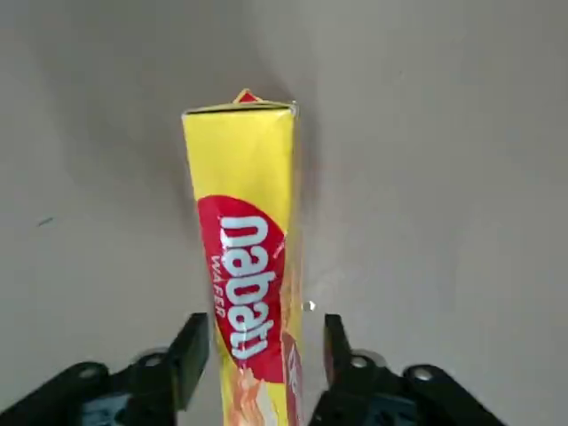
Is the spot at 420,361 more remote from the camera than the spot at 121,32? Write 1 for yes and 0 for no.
1
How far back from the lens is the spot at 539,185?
I'd estimate 21.8 cm.
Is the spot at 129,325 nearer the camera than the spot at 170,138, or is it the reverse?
The spot at 170,138.
